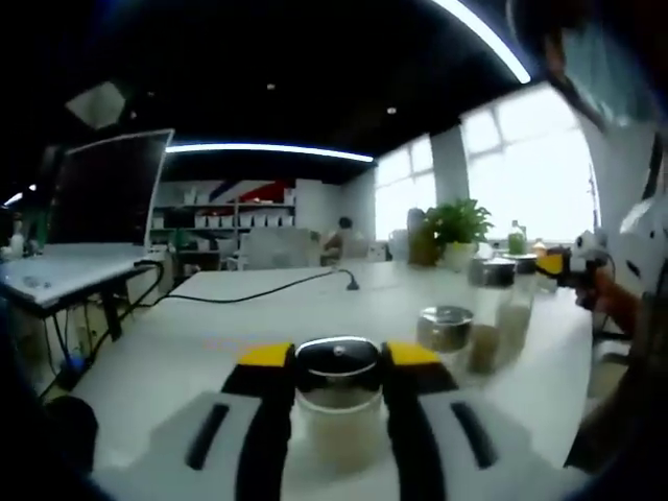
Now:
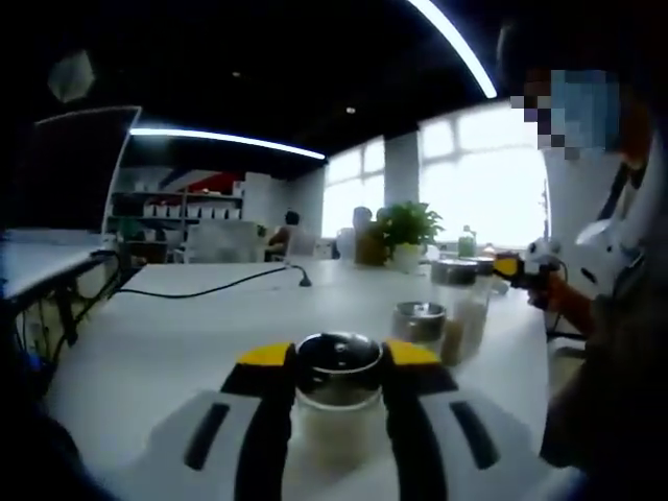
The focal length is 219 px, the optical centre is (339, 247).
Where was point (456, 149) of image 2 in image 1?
[501, 141]
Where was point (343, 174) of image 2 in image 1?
[393, 175]
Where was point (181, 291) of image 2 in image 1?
[227, 296]
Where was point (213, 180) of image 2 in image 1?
[264, 189]
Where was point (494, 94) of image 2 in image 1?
[527, 78]
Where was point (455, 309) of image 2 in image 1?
[494, 313]
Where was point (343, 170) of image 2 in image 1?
[393, 171]
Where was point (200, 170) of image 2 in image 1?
[251, 180]
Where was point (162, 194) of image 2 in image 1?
[213, 206]
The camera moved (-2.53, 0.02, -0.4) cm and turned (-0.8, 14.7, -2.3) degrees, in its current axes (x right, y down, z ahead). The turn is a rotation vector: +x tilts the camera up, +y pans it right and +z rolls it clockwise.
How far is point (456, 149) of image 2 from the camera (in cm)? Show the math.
Same point in image 1: (501, 141)
Lens distortion: too large to triangulate
Depth ≈ 233.4 cm
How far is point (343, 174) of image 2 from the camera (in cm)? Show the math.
Same point in image 1: (393, 175)
Lens distortion: small
With the camera's turn undone = (393, 175) rotated by (0.8, -14.7, 2.3) degrees = (339, 175)
Parallax in x = 339 − 343 = -4 px, too small to triangulate
Depth ≈ 419.0 cm
